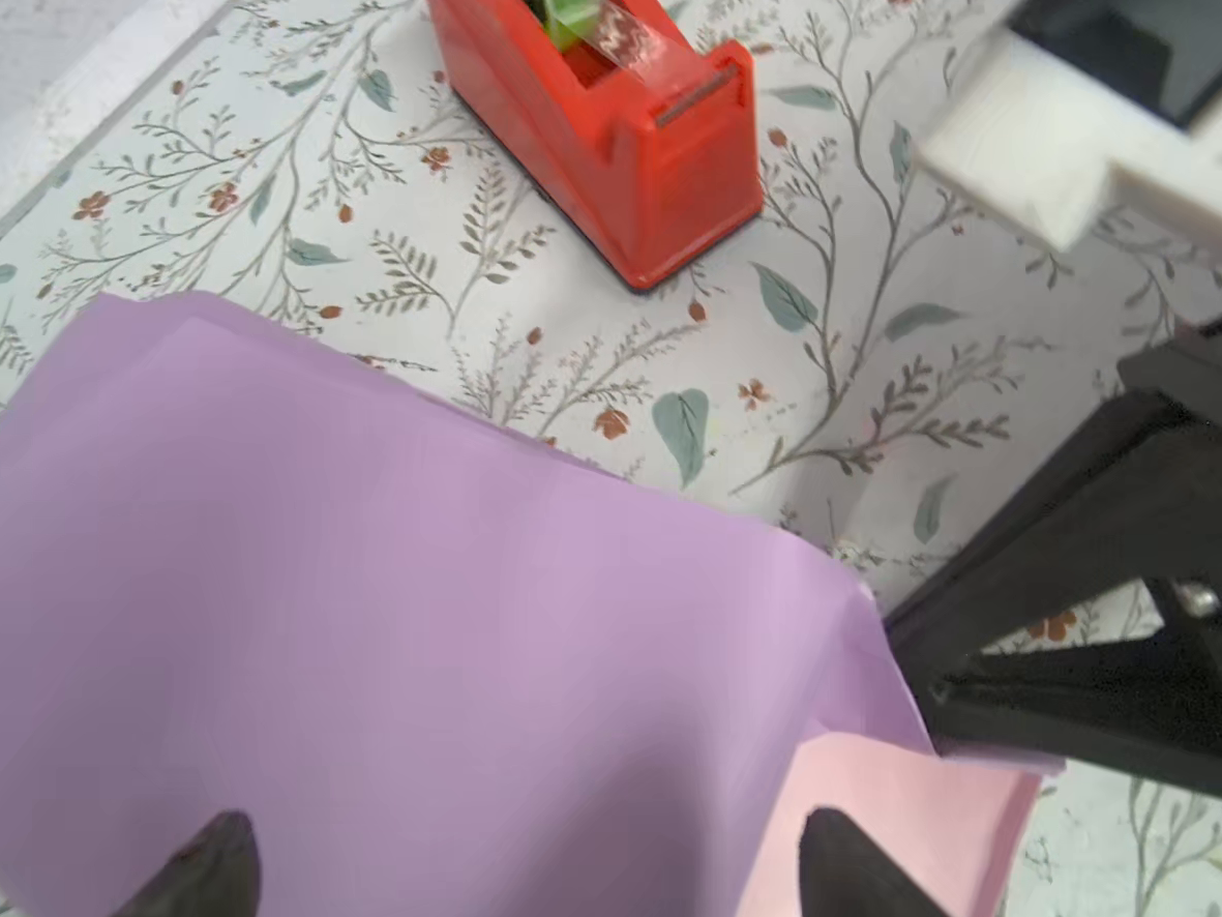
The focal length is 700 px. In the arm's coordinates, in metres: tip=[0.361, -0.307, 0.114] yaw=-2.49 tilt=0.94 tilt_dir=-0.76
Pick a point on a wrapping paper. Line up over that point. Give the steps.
Wrapping paper: pixel (355, 592)
Spot straight below the gripper: (588, 837)
Gap right in the image ~ -0.049 m
Gap up in the image ~ 0.045 m
Image right, in the arm's axes = (cos(yaw), sin(yaw)) = (cos(-2.49), sin(-2.49)) = (-0.795, -0.606)
Image up, in the arm's axes = (-sin(yaw), cos(yaw)) = (0.606, -0.795)
Move = gap right * image right + gap up * image up = -0.049 * (-0.795, -0.606) + 0.045 * (0.606, -0.795) = (0.066, -0.006) m
New position = tip + move = (0.361, -0.307) + (0.066, -0.006) = (0.427, -0.313) m
Length of the move = sqrt(0.066**2 + (-0.006)**2) = 0.066 m
Lined up before moving (within 0.02 m)? 0.066 >= 0.02, so no
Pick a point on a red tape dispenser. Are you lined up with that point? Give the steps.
Red tape dispenser: pixel (676, 173)
Spot straight below the gripper: (588, 837)
Gap right in the image ~ 0.028 m
Gap up in the image ~ 0.174 m
Image right, in the arm's axes = (cos(yaw), sin(yaw)) = (cos(-2.49), sin(-2.49)) = (-0.795, -0.606)
Image up, in the arm's axes = (-sin(yaw), cos(yaw)) = (0.606, -0.795)
Move = gap right * image right + gap up * image up = 0.028 * (-0.795, -0.606) + 0.174 * (0.606, -0.795) = (0.083, -0.155) m
New position = tip + move = (0.361, -0.307) + (0.083, -0.155) = (0.444, -0.462) m
Length of the move = sqrt(0.083**2 + (-0.155)**2) = 0.176 m
Lined up (within 0.02 m)? 0.176 >= 0.02, so no
